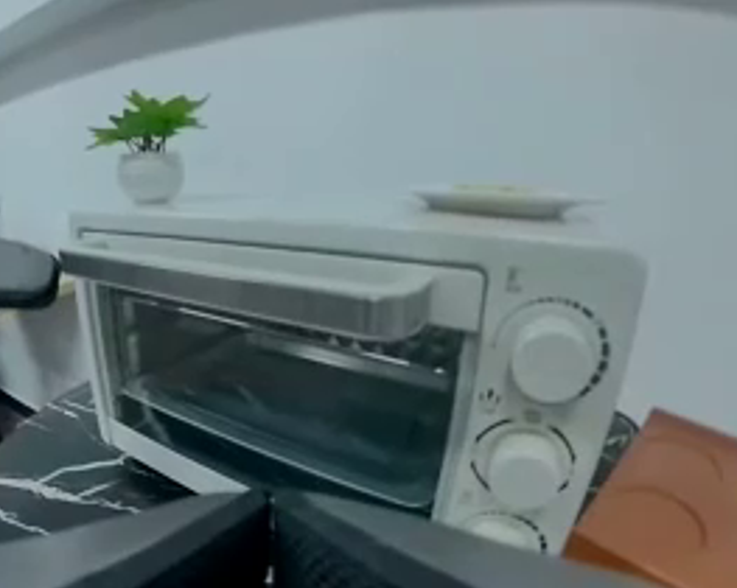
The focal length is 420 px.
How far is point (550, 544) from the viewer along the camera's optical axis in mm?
227

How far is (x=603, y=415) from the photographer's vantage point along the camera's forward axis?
0.658 feet

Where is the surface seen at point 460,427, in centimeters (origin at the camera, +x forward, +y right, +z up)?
(23.3, 5.2, -7.3)

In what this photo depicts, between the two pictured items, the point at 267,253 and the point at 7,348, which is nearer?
the point at 267,253

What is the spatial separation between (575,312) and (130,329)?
37.5cm

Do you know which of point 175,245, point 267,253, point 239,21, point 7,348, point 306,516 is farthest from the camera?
point 7,348

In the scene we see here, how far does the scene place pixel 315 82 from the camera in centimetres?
77.5

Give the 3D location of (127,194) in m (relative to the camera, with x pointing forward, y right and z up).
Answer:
(0.327, -0.210, 0.089)

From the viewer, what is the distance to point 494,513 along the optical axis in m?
0.232

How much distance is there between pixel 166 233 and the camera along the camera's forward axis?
274mm

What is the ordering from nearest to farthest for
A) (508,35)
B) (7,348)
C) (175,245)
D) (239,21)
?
1. (175,245)
2. (508,35)
3. (239,21)
4. (7,348)

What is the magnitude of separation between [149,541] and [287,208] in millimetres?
247

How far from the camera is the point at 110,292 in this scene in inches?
13.64

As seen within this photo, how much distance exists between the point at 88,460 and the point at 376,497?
329 mm

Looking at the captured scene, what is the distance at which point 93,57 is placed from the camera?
0.913 metres

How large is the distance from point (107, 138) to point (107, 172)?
2.799ft

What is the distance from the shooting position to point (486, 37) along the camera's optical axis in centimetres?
67.3

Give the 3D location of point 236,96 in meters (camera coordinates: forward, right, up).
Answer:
(0.826, -0.273, 0.430)

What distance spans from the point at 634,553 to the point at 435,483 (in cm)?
15.1

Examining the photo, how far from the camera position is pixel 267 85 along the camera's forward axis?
802mm

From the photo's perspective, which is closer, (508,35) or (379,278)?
(379,278)

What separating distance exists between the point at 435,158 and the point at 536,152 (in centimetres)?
17.4
